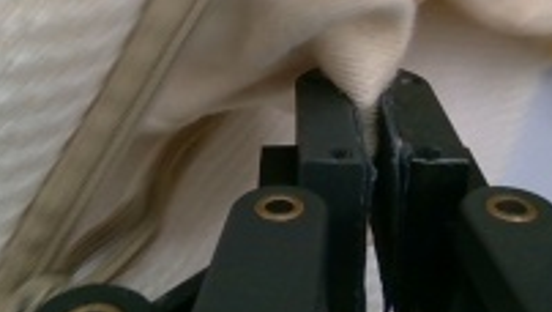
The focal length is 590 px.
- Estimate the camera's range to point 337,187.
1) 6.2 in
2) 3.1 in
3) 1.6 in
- 2
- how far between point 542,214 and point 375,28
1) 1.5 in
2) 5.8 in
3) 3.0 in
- 1
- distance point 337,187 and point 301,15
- 1.1 in
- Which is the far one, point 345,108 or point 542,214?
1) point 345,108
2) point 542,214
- 1
